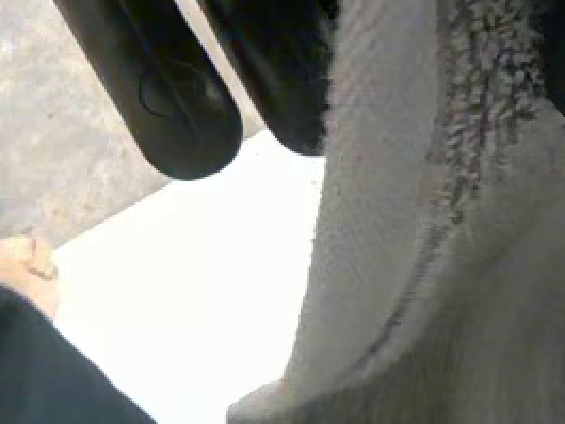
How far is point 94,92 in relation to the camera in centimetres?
63.3

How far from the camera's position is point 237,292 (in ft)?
1.461

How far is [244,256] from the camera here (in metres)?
0.480

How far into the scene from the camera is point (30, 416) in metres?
0.298

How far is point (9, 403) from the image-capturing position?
297 mm

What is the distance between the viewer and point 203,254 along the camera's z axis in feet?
1.677

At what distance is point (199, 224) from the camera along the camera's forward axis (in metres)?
0.558

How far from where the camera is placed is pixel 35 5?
0.605m
